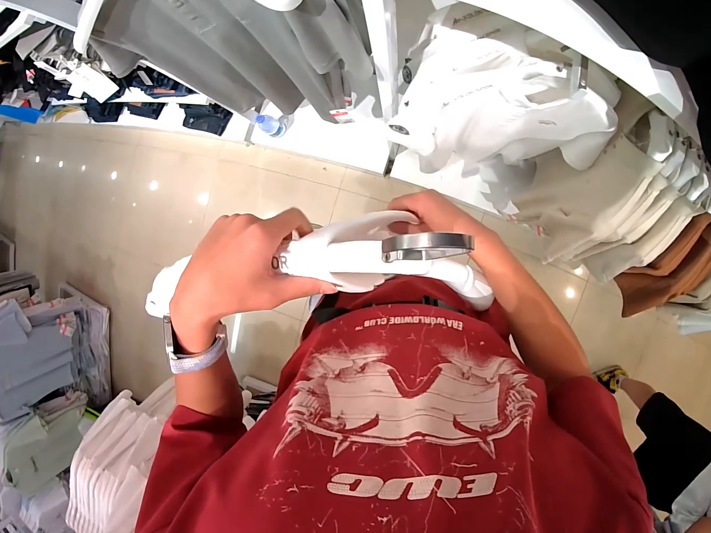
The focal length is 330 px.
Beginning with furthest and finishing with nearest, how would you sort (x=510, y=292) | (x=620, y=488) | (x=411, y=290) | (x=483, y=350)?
1. (x=411, y=290)
2. (x=510, y=292)
3. (x=483, y=350)
4. (x=620, y=488)

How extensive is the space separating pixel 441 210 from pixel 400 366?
0.201 m

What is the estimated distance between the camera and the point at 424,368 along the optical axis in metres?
0.277

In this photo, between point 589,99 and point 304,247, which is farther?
point 589,99

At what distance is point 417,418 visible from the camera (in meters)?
0.231

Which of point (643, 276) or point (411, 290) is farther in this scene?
point (643, 276)

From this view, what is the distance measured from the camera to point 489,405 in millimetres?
249

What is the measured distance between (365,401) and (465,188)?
113.8 centimetres

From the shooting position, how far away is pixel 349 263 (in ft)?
0.817

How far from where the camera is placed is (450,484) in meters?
0.178

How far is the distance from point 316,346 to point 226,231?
15.2 cm

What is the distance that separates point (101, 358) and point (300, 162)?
1743mm

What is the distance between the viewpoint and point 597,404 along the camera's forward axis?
259 millimetres

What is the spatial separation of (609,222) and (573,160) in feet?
0.913

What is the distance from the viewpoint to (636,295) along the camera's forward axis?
0.619 metres

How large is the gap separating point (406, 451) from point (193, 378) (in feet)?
0.721

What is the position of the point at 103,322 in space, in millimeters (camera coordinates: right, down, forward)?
(-1591, 322, 1605)

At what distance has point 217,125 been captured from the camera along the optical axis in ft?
4.263

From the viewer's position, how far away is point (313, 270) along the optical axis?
260mm

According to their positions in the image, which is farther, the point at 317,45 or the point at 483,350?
the point at 317,45

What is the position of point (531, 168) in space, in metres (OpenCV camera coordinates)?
(0.724, -0.416, 1.180)

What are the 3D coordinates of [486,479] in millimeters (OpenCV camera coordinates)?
(90, 144, 177)

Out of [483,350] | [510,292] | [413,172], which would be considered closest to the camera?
[483,350]
